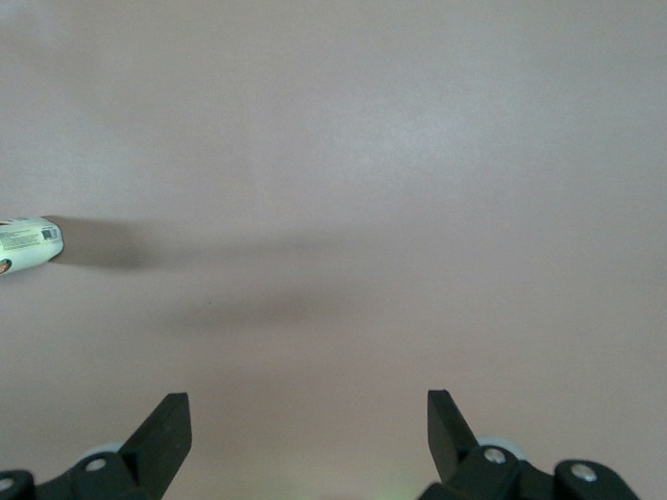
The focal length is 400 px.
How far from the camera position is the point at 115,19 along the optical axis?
1.861ft

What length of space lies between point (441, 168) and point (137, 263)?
0.49 meters

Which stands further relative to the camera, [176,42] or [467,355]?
[467,355]

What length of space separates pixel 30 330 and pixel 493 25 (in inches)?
33.39

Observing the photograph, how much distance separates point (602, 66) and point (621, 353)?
1.426 feet

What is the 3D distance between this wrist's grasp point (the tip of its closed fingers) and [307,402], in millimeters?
533

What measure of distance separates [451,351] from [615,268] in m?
0.28

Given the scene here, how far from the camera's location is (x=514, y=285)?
618mm

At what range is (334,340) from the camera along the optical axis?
0.64 m

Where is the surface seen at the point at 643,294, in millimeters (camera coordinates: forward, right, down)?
(614, 473, 66)

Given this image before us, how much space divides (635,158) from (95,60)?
0.80 meters

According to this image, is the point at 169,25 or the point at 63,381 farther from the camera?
the point at 63,381

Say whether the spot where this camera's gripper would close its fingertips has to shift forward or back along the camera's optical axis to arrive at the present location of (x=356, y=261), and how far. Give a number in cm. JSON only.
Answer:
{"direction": "forward", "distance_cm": 45.4}

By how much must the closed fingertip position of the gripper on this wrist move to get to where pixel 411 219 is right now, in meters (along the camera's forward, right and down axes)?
(0.441, 0.123, -0.108)

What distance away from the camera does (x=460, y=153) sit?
586mm

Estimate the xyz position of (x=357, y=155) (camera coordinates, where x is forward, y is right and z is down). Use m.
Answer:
(0.591, 0.032, -0.140)

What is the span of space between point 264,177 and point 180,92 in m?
0.17

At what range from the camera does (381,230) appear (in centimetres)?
60.8

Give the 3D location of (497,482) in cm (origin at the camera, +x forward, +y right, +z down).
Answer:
(9.7, 3.9, 5.6)

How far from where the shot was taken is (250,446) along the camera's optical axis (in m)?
0.68

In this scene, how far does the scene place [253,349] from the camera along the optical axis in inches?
25.47

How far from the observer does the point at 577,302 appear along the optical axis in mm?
619

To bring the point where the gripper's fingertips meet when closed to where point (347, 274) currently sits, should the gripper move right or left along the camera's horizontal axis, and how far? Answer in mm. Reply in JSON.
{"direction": "right", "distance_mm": 29}

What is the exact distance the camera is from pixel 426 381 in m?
0.65
